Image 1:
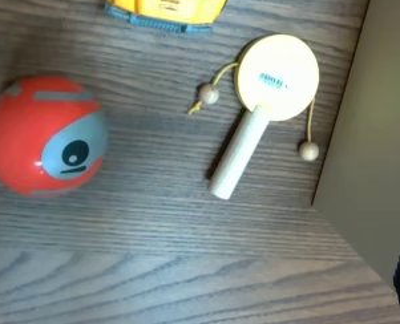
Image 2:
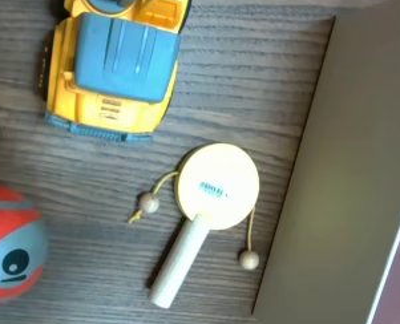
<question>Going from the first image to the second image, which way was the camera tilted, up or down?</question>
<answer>Up</answer>
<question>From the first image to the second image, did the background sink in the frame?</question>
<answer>Yes</answer>
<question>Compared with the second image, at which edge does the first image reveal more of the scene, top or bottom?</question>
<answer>Bottom</answer>
